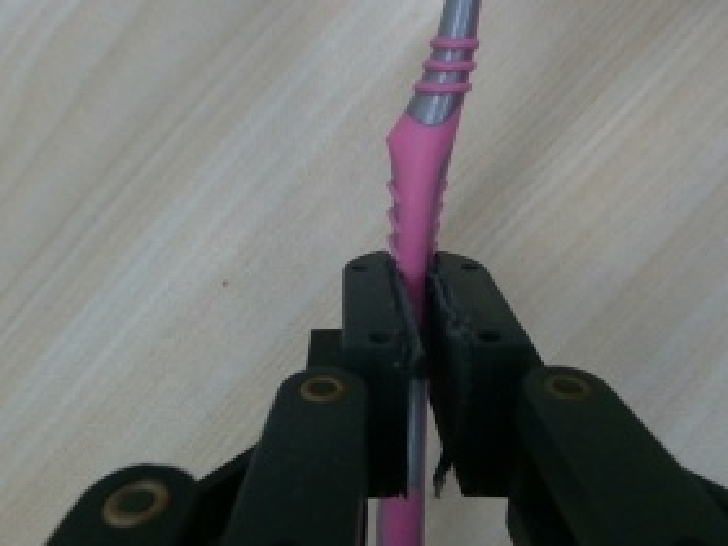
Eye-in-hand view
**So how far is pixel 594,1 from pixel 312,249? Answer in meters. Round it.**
0.10

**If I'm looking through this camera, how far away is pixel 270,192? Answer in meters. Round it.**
0.15

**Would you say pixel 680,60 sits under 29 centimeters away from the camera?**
Yes

